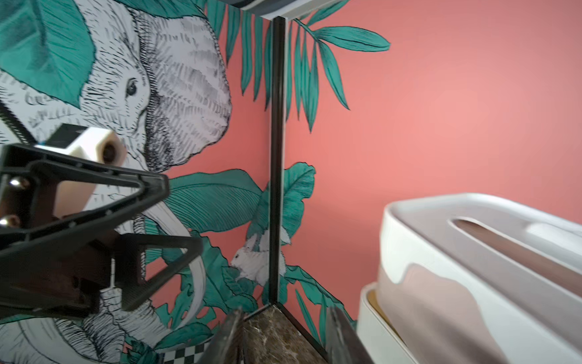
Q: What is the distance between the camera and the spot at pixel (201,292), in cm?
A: 71.5 cm
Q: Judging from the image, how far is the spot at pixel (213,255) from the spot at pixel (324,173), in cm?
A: 43.3 cm
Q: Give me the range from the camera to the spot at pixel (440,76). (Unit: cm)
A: 43.2 cm
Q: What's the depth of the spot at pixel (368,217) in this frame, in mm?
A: 570 mm
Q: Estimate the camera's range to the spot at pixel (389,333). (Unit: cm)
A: 18.5 cm
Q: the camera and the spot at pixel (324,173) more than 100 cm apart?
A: no
